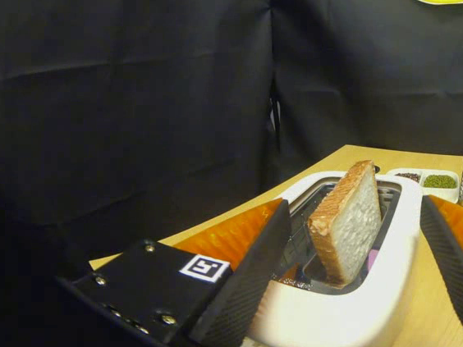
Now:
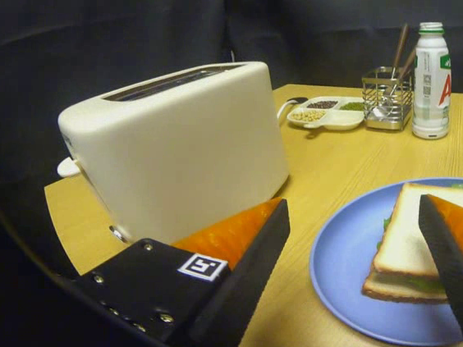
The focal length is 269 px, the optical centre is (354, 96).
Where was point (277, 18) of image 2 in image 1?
[335, 71]
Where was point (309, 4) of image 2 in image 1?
[374, 59]
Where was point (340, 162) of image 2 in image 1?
hidden
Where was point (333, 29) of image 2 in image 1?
[401, 89]
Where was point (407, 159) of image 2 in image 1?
out of view
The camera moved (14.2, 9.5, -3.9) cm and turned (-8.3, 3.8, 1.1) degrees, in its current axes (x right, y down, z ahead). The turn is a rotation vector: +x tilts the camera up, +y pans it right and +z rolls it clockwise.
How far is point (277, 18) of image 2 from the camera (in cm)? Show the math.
In image 1: (335, 71)
Lens distortion: too large to triangulate
Depth ≈ 83.1 cm
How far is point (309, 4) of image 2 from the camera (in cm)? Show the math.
In image 1: (374, 59)
Lens distortion: too large to triangulate
Depth ≈ 77.6 cm
